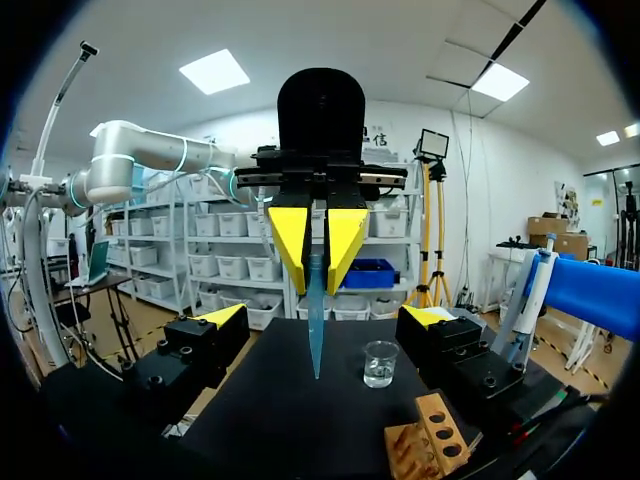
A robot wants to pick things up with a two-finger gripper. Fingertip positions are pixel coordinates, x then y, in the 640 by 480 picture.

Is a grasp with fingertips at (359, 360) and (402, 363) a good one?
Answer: Yes

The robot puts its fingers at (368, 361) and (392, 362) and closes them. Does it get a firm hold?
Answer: No

